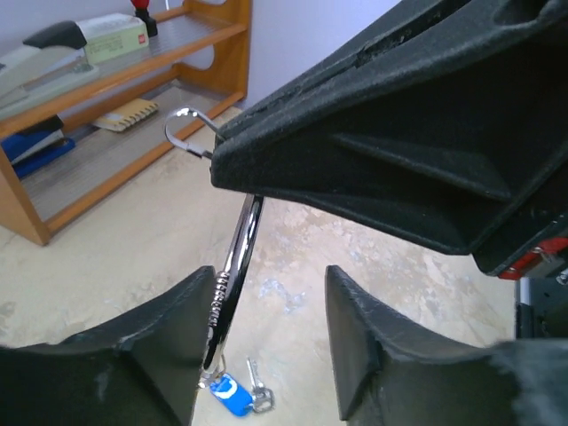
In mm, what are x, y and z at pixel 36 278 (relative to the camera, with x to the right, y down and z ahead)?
(-292, 72, 396)

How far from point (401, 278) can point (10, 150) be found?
1.878 feet

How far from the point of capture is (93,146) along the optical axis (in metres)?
0.58

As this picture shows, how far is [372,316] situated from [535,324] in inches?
16.44

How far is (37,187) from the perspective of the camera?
1.636 ft

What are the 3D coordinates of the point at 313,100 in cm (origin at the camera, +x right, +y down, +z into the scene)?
(0.6, -2.8, 8.4)

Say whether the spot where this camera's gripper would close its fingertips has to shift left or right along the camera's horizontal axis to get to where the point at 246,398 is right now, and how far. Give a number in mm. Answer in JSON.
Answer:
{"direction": "left", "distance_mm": 31}

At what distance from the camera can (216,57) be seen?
706 mm

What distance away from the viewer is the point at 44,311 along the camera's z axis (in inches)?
14.51

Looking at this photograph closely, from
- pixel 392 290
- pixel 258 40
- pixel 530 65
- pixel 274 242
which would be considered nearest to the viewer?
pixel 530 65

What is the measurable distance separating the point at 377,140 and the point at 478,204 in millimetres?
35

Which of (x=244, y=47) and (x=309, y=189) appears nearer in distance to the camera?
(x=309, y=189)

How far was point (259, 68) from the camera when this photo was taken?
27.32 inches

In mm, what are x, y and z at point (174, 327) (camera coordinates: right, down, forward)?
(-31, 31, 95)

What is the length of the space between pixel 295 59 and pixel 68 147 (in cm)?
42.6

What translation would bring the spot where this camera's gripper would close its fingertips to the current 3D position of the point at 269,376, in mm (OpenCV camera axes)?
(-11, 136, 197)

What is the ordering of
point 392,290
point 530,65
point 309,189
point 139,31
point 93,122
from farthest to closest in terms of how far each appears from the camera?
point 93,122 > point 139,31 > point 392,290 > point 309,189 > point 530,65

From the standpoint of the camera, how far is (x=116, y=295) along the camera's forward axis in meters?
0.39

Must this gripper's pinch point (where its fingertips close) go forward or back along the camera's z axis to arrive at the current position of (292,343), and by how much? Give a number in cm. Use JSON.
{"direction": "forward", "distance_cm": 22.3}

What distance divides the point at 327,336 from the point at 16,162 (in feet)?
1.67

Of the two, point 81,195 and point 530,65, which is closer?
point 530,65

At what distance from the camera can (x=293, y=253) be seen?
0.46 meters

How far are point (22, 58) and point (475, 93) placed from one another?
44.6 centimetres

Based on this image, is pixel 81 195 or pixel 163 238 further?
pixel 81 195

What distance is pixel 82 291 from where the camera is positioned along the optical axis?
15.34 inches

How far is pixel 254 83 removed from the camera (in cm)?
71.8

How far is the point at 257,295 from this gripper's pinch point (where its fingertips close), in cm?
27.0
